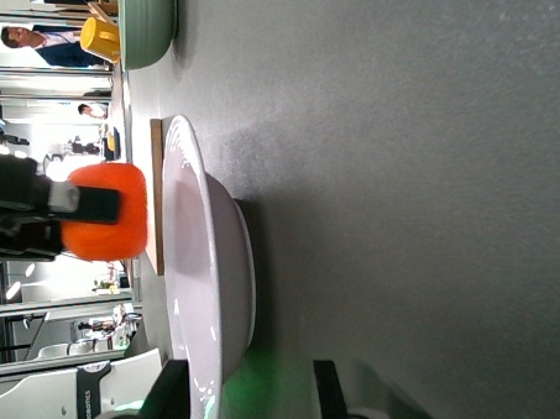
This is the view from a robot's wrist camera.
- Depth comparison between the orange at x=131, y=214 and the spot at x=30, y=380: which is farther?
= spot at x=30, y=380
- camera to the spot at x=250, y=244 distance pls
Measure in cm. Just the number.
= 27.9
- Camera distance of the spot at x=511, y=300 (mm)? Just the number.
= 107
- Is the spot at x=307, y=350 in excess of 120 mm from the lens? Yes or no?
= Yes
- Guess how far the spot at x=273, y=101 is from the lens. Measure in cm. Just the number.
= 24.4
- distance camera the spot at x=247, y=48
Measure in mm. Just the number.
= 281
